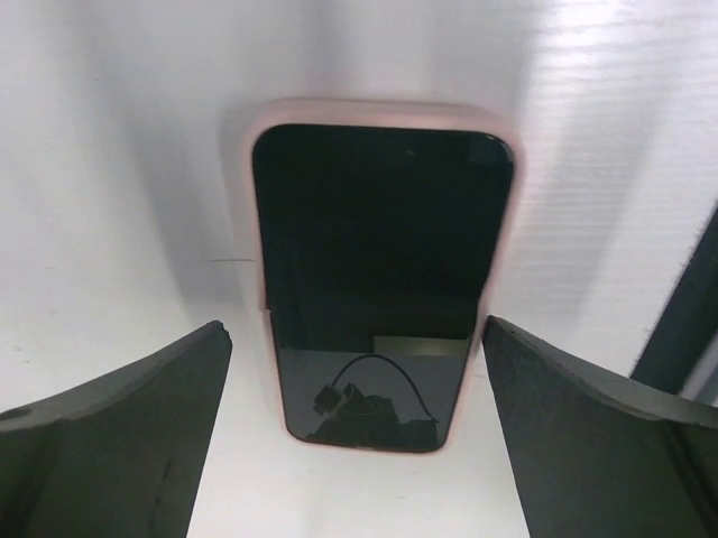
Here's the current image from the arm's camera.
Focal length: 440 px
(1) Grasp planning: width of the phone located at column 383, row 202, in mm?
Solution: about 72 mm
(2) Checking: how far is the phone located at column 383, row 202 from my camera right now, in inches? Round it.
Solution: about 5 in
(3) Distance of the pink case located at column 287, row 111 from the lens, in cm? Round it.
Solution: about 11 cm
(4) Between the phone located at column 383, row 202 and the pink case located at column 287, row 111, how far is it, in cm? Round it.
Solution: about 3 cm
